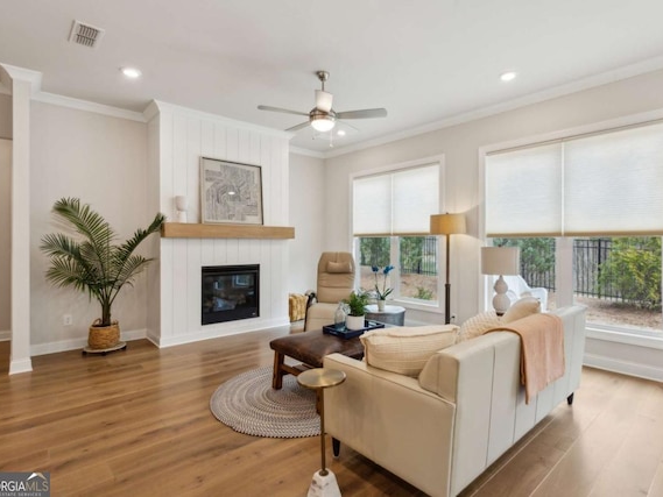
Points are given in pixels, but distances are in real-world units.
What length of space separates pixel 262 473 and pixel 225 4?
299cm

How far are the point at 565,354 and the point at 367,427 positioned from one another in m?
1.54

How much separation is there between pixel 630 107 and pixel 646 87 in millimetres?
188

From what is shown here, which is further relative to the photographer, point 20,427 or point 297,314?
point 297,314

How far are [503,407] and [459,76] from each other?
3.07 metres

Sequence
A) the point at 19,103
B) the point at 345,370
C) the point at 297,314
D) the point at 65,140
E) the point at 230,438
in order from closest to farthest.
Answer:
the point at 345,370
the point at 230,438
the point at 19,103
the point at 65,140
the point at 297,314

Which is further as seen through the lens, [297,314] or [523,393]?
[297,314]

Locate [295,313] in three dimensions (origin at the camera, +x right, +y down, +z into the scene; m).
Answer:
(-0.55, 1.02, 5.67)

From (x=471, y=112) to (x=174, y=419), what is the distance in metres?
4.47

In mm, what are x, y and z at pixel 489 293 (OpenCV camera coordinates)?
(1948, 559, 4349)

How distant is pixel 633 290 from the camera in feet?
11.1

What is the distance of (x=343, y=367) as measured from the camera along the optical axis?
1968 millimetres

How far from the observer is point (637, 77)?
3214 mm

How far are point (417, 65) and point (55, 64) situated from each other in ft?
11.1

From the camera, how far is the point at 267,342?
454cm

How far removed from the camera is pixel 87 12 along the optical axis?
2.69m

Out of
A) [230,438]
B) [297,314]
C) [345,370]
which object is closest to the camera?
[345,370]

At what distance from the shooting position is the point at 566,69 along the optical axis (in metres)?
3.32

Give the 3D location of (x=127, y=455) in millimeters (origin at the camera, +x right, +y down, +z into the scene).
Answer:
(-1196, 1222, 2189)

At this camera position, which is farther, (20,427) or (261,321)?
(261,321)

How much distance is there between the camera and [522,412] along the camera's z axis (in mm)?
2003

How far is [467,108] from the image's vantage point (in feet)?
14.3

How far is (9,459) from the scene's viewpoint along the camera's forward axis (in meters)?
2.17
